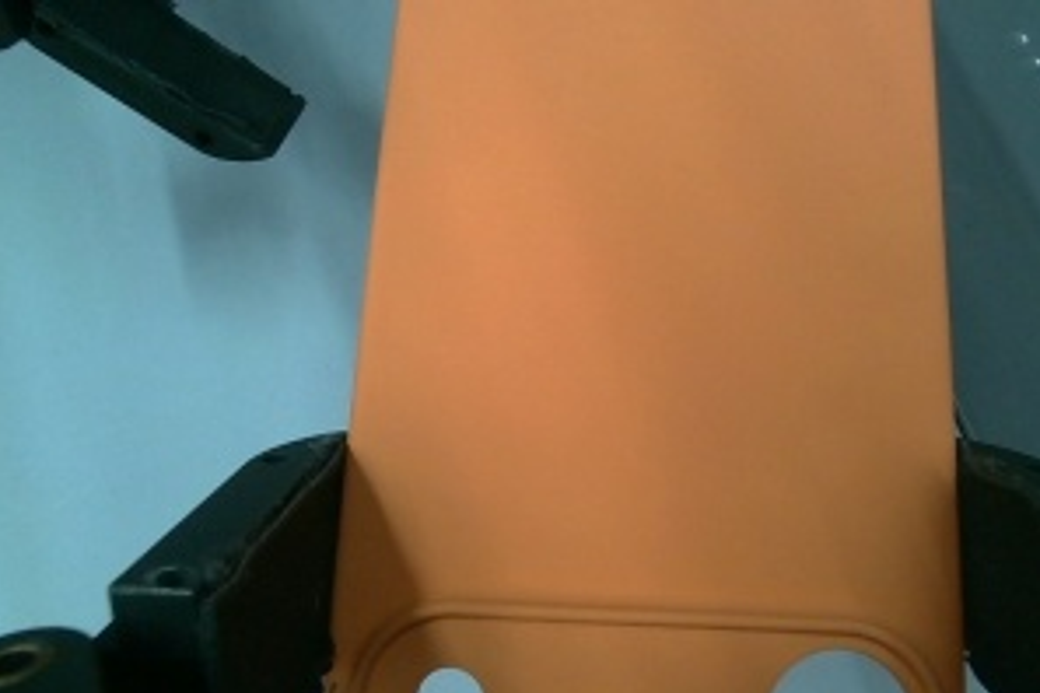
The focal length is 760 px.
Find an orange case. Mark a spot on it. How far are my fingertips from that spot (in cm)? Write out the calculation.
Where the fingertips would meet: at (626, 464), depth ≈ 11.2 cm
Orange case: at (653, 477), depth ≈ 8.1 cm
Ahead = object depth - fingertip depth = 8.1 - 11.2 = -3.1 cm
Right of the fingertips ≈ 0.0 cm
Down from the fingertips ≈ 0.0 cm
Total distance = √(ahead² + right² + down²) = √((-3.1)² + 0.0² + 0.0²) = 3.1 cm
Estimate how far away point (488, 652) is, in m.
0.078
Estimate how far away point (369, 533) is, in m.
0.082
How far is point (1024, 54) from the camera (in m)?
0.189
